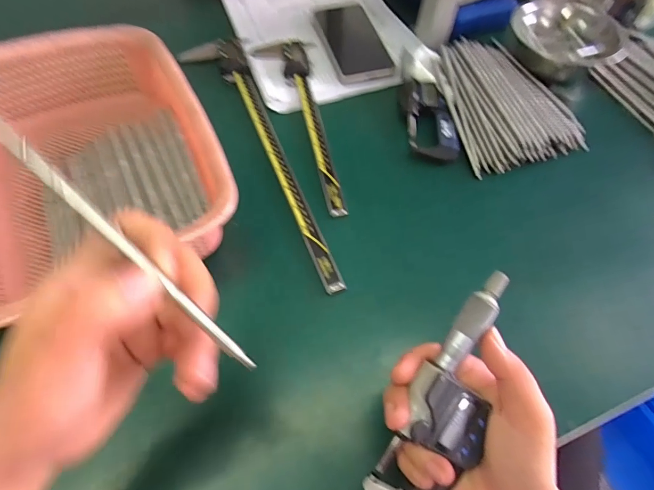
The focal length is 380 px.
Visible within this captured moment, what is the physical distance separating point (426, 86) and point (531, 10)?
0.162 m

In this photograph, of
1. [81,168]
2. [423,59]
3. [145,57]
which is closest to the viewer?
[81,168]

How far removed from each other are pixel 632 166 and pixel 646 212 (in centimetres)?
5.6

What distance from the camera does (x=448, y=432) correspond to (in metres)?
0.224

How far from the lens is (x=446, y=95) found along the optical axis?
427mm

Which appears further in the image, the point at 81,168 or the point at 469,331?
the point at 81,168

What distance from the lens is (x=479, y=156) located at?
40.2cm

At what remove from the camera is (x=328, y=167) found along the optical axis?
394mm

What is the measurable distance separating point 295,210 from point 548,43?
376 mm

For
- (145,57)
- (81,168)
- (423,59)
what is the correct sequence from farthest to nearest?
(423,59)
(145,57)
(81,168)

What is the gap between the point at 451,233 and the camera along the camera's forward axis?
376mm

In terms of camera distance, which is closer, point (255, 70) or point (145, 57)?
point (145, 57)

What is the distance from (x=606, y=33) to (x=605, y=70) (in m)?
0.039

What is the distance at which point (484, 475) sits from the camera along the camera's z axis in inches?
8.75

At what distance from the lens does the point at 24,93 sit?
391mm

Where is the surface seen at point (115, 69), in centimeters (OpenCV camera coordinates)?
(-22.9, -19.0, 41.3)

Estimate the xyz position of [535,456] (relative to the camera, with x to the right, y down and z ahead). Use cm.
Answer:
(11.1, 11.3, 20.3)

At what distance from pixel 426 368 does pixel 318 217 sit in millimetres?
182

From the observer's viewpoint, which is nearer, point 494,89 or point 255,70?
point 494,89

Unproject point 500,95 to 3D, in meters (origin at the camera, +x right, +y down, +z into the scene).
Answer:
(0.186, -0.161, 0.407)

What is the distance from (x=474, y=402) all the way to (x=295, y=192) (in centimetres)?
24.2

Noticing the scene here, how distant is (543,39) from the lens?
46.1cm

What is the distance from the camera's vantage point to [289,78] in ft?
1.499
